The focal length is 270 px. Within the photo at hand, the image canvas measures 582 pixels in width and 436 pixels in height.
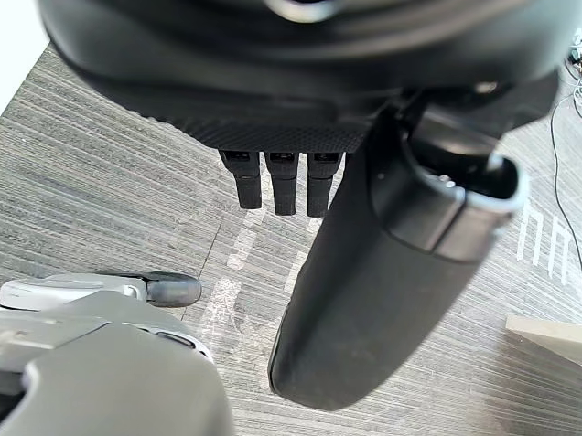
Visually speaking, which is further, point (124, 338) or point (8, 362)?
point (124, 338)

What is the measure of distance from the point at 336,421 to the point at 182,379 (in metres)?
0.710

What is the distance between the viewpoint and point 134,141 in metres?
0.569

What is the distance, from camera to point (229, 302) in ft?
2.012

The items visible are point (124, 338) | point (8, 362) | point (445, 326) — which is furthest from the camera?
point (445, 326)

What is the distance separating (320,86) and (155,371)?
0.157m

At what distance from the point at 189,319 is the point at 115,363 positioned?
0.478 meters

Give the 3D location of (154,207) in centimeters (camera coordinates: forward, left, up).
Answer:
(57.0, 27.8, 2.2)

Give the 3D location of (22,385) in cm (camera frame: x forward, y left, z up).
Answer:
(13.2, 13.3, -8.3)

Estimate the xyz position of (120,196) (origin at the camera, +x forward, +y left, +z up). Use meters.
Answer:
(0.548, 0.331, 0.040)

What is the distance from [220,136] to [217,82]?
0.030m

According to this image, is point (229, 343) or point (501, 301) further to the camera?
point (501, 301)

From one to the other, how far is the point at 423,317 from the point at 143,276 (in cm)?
57.9

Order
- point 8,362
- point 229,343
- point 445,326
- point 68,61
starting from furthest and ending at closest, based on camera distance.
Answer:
1. point 445,326
2. point 229,343
3. point 8,362
4. point 68,61

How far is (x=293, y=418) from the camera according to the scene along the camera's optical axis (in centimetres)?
64.3

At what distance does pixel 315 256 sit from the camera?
2.64 inches

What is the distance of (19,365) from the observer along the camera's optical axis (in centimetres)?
13.2

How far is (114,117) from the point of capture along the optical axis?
560 mm

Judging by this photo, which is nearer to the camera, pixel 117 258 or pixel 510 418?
pixel 117 258

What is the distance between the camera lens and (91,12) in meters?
0.043

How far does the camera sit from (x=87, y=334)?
18.6 centimetres

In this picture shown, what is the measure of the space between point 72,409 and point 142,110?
0.167 metres

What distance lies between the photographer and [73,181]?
0.521 metres
